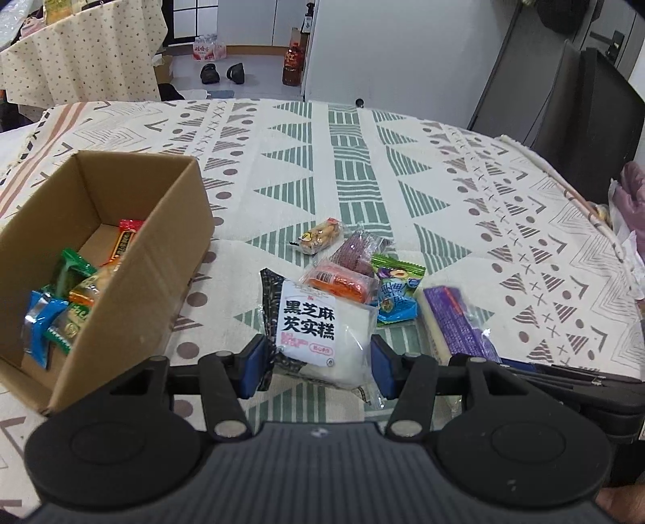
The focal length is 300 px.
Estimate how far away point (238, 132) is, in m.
0.416
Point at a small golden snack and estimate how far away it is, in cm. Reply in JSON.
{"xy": [321, 236], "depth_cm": 28.8}
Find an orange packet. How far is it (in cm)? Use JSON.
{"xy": [339, 280], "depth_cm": 24.9}
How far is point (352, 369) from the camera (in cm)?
13.3
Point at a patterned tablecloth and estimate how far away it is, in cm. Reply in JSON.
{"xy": [403, 161], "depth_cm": 41.7}
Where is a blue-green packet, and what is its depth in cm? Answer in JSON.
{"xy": [395, 294], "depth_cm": 24.1}
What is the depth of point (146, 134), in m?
0.406
